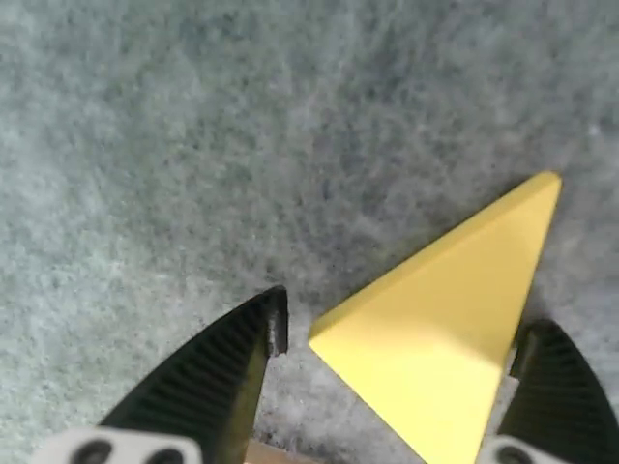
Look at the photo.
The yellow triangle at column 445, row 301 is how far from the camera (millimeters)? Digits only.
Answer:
104
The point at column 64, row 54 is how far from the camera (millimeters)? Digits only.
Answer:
103
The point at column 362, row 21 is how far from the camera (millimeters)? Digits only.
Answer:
87
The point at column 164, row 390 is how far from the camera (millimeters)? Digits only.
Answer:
86
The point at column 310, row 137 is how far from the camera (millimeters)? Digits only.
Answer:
99
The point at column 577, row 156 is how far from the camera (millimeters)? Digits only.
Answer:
89
